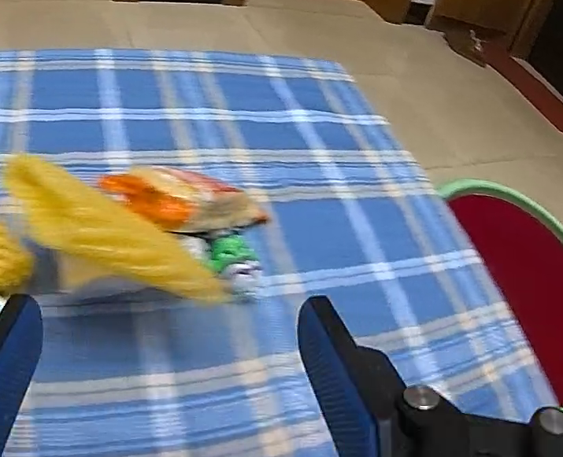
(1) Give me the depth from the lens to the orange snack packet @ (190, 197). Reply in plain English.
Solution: From the viewpoint of this photo, the orange snack packet @ (190, 197) is 8.7 inches away.
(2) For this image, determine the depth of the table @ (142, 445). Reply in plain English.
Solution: The table @ (142, 445) sits 7.5 inches from the camera.
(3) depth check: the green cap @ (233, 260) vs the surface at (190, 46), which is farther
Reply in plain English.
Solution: Depth comparison of the green cap @ (233, 260) and the surface at (190, 46): the farther is the surface at (190, 46).
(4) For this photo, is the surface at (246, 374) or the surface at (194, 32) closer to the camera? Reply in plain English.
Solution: Of the surface at (246, 374) and the surface at (194, 32), the camera is closer to the surface at (246, 374).
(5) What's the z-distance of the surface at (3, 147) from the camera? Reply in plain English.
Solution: The distance from the camera to the surface at (3, 147) is 10.5 inches.
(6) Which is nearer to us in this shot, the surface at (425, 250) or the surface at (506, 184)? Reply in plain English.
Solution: When the surface at (425, 250) and the surface at (506, 184) are compared by distance to the camera, the closer is the surface at (425, 250).
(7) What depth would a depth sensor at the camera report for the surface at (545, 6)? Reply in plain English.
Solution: In this image, the depth of the surface at (545, 6) is roughly 94.3 inches.
